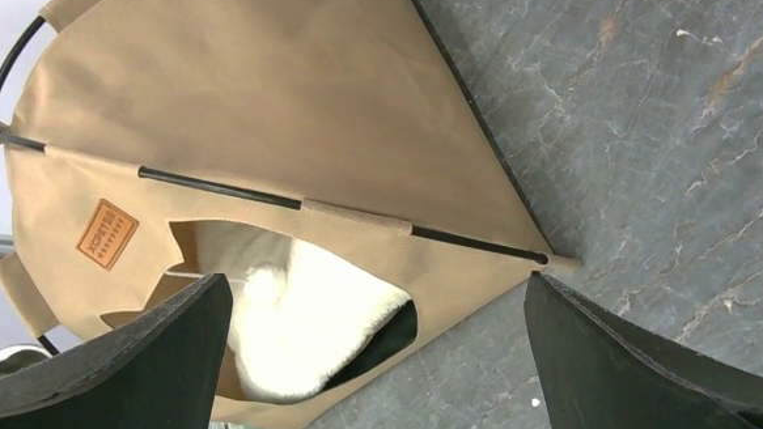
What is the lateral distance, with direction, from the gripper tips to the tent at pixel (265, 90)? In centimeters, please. left: 9.0 centimeters
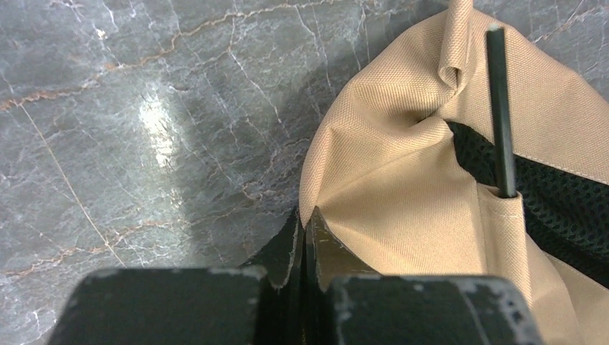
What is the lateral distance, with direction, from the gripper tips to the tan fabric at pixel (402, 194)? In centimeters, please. right: 4.3 centimeters
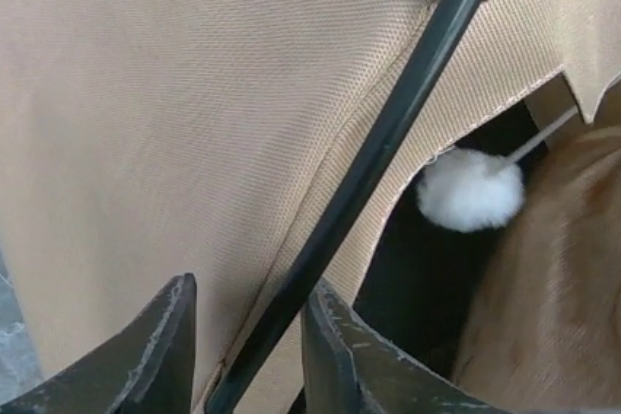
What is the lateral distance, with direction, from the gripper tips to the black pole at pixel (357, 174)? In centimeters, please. right: 2.1 centimeters
